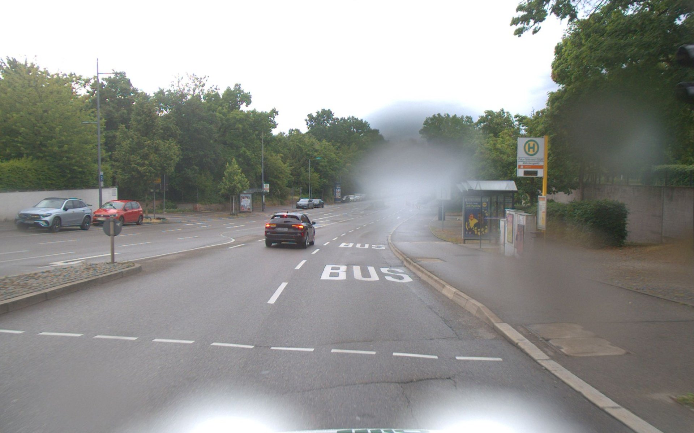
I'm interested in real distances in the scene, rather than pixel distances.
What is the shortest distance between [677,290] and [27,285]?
1105cm

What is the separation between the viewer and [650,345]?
655cm

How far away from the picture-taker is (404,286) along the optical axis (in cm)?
1243

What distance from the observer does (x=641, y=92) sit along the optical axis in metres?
16.7

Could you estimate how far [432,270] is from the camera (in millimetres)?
14268

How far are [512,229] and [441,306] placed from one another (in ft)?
32.1

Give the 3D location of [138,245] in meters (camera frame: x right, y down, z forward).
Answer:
(-8.18, 1.17, 22.29)

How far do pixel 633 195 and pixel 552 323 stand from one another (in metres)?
21.3

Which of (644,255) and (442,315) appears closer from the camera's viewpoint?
(442,315)

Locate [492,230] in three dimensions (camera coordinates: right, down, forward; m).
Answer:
(7.04, 0.81, 29.28)

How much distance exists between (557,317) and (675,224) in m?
17.5

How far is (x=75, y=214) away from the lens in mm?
30798

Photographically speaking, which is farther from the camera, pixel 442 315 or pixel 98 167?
pixel 98 167

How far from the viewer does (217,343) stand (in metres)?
6.61

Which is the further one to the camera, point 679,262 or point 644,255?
point 644,255

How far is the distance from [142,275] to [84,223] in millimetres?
21735

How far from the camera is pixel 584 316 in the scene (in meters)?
8.04

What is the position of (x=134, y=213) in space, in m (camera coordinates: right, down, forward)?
(-14.21, 0.05, 37.95)

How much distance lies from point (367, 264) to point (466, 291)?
24.6 feet

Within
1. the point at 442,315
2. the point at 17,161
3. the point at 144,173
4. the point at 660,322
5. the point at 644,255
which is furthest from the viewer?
the point at 144,173

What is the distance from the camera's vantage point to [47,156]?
42.0 m

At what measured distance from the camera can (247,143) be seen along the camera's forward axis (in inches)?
3082

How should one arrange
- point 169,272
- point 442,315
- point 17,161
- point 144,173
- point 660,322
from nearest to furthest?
point 660,322, point 442,315, point 169,272, point 17,161, point 144,173
